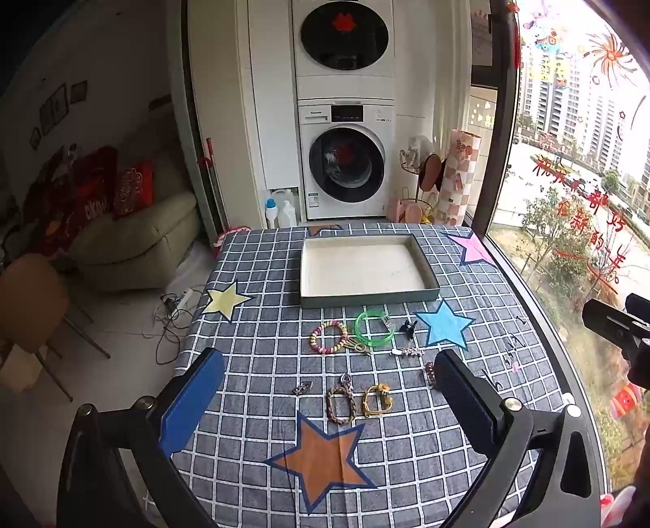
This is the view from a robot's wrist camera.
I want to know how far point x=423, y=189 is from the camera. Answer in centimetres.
139.2

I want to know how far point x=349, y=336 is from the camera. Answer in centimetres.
45.5

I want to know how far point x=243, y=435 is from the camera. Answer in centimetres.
31.9

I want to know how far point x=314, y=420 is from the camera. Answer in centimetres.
34.1

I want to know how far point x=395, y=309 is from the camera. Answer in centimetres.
50.0

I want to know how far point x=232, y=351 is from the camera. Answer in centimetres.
43.6

